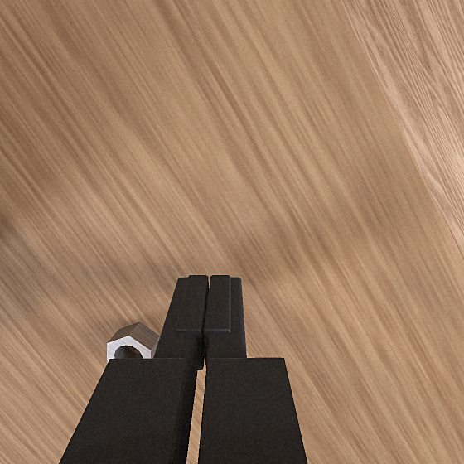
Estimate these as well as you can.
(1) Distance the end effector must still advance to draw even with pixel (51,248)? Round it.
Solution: Estimated 3 centimeters.
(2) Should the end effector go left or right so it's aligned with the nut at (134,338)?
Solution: The answer is left.
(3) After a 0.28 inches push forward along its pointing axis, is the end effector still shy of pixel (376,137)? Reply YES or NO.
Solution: YES
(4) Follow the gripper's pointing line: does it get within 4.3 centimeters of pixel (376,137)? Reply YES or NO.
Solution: NO
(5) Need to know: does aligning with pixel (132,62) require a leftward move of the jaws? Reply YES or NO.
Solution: YES
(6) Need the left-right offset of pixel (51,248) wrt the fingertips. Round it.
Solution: About 9 centimeters to the left, I think.
